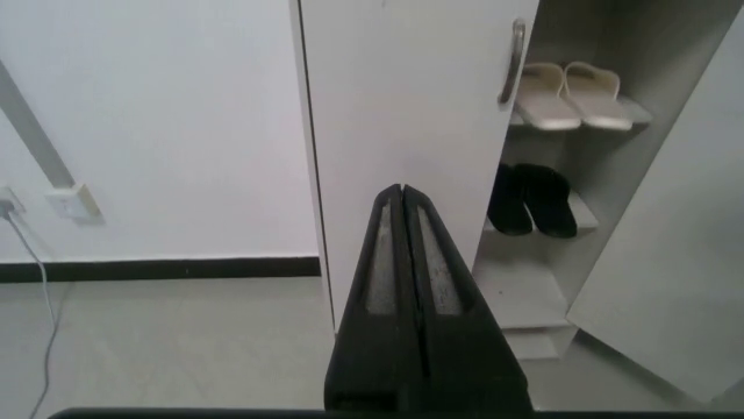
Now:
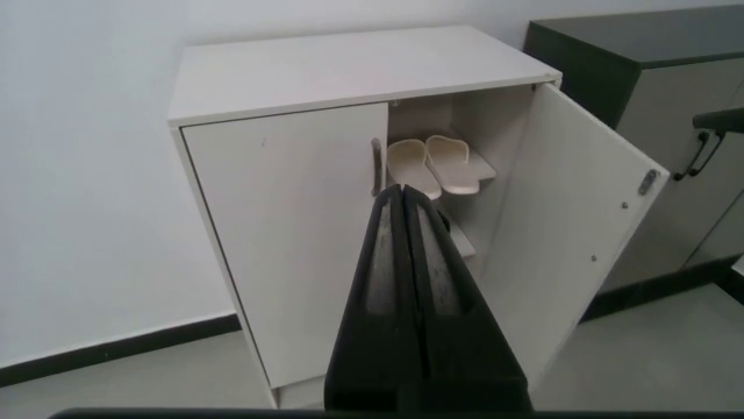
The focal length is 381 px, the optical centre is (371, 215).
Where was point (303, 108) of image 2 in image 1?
out of view
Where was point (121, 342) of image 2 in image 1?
[202, 263]
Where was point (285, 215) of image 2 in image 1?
[395, 107]
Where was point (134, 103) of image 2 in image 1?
out of view
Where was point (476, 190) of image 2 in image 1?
[629, 126]
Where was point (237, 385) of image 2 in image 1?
[302, 328]
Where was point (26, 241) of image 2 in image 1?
[138, 136]
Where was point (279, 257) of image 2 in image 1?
[378, 163]
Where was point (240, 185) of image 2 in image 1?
[354, 53]
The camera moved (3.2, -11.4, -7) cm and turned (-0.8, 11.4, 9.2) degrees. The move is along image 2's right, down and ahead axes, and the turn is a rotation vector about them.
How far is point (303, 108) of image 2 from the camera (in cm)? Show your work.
Same point in image 1: out of view, so can't triangulate
Depth ~ 37.8 cm
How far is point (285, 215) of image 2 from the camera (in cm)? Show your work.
Same point in image 1: (395, 107)
Lens distortion: small
Without the rotation = (395, 107) rotated by (0.8, -11.4, -9.2) degrees = (301, 104)
Parallax in y = 104 - 215 = -111 px
Pixels from centre = 104 - 215 = -111 px
Depth = (focal length * move down - pixels from centre * move ahead) / parallax = (381 * (-11.4) - (-111) * (-7)) / (-111) = (-4343.4 - 777) / (-111) = -5120.4 / (-111) = 46.1 cm
